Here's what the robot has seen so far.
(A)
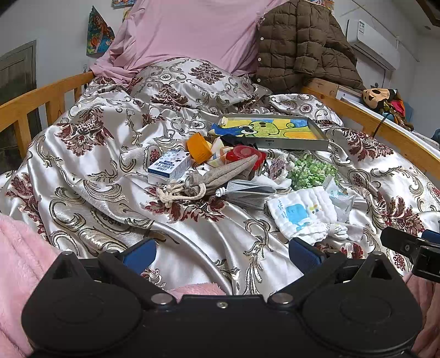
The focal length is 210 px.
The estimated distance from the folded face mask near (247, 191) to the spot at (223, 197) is 1.8 inches.
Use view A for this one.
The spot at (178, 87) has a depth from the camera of 32.5 inches.
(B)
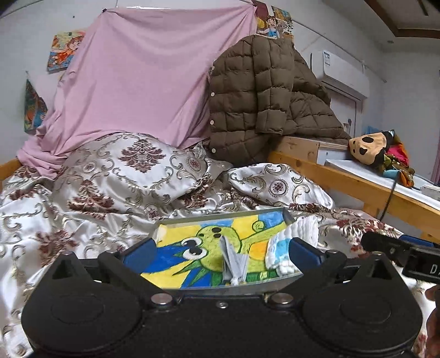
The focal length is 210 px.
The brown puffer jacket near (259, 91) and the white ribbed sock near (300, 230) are 26.2 inches apart.
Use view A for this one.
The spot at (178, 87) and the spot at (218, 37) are 27.0 inches apart.
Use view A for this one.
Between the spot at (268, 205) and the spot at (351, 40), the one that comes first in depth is the spot at (268, 205).
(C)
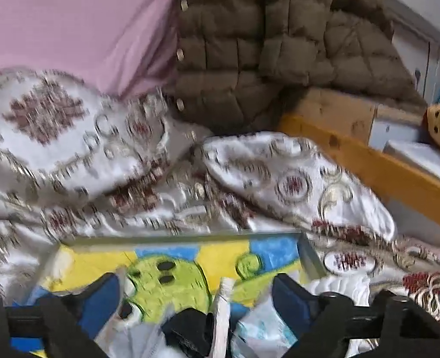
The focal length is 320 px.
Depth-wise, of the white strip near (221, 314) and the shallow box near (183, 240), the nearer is the white strip.
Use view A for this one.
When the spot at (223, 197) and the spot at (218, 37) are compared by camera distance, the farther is the spot at (218, 37).
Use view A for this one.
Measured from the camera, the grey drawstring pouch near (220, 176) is 14.0 inches away.
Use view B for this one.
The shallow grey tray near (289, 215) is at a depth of 20.6 inches.
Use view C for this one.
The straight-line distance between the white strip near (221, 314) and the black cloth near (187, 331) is 1.5 inches.
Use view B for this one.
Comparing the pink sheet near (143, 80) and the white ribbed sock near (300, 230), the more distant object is the pink sheet.
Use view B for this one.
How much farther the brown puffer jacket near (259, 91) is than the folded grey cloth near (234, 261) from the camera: 17.7 inches.
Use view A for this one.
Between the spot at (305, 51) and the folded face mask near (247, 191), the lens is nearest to the folded face mask near (247, 191).
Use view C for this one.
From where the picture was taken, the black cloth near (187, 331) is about 10.6 inches away.
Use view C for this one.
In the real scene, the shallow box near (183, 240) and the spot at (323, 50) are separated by 22.9 inches, point to point.
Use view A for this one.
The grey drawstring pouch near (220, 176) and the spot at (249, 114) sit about 21.5 inches from each other.
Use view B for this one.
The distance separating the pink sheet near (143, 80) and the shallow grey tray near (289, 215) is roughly 41.2 inches.
